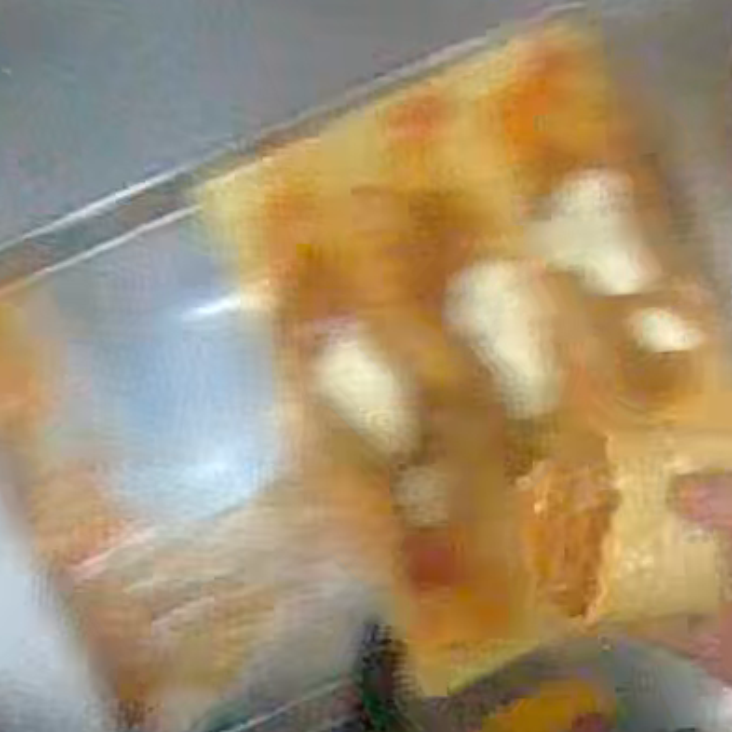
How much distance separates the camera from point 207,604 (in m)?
0.582

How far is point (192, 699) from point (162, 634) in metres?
0.037

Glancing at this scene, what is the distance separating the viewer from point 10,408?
582mm

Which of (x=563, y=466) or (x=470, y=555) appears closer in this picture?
(x=563, y=466)

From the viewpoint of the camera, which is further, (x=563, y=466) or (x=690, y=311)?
(x=690, y=311)

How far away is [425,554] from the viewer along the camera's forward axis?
0.583m

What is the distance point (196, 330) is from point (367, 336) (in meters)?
0.090

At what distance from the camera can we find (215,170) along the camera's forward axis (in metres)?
0.598

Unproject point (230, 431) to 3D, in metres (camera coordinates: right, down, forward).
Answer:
(-0.072, 0.035, 0.595)

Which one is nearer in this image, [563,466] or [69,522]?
[563,466]

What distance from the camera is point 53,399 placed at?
587mm

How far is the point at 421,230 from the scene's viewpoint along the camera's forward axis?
0.600m

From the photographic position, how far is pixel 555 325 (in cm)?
57.5

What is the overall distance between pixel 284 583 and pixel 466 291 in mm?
181

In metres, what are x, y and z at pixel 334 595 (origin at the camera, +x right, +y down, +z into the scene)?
(-0.017, 0.120, 0.581)

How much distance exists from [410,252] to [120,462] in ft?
0.621

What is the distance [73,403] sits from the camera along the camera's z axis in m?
0.590

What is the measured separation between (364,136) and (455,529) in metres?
0.213

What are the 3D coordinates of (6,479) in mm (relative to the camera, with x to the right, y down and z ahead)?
(-185, 59, 583)

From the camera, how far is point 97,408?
0.591m
